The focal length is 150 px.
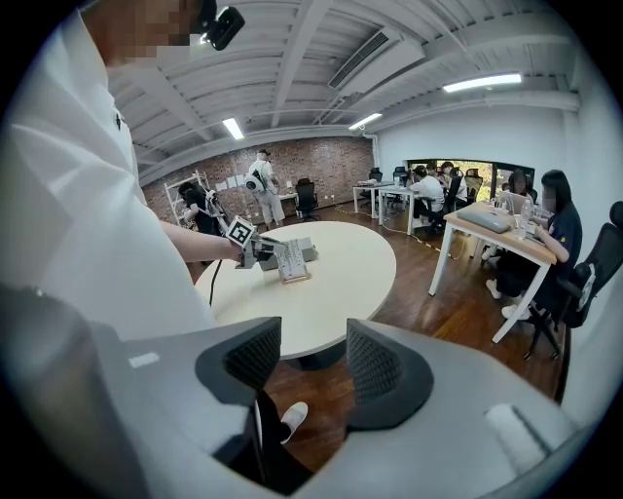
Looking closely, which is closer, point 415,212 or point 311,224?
point 311,224

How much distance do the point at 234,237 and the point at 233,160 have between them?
433.0 cm

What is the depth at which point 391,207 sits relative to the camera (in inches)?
145.79

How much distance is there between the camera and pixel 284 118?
9.976 feet

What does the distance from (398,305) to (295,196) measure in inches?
136.39

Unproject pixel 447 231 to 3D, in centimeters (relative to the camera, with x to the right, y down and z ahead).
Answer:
(97.2, -12.0, 85.8)

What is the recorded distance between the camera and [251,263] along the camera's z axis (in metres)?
0.451

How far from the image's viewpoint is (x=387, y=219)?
2936mm

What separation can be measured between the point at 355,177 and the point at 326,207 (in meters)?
1.396

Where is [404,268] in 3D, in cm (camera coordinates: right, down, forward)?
(103.5, 23.4, 152.8)

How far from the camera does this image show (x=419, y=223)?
2120mm

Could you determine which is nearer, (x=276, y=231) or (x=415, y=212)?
(x=276, y=231)

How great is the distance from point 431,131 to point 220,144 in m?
5.265

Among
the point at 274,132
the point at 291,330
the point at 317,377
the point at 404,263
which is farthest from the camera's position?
the point at 274,132

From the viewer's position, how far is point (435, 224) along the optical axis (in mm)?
1977

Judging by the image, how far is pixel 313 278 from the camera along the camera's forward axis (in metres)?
0.520

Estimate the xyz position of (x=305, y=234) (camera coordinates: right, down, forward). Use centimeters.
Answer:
(-5.4, -8.5, 91.5)

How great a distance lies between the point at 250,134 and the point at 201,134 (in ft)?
3.958

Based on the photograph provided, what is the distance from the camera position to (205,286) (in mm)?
566

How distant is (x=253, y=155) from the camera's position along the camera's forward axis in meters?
3.539

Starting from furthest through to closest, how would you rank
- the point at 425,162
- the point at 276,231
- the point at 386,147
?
the point at 386,147, the point at 425,162, the point at 276,231

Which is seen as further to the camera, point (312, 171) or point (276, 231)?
point (312, 171)

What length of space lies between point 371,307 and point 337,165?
15.717 feet
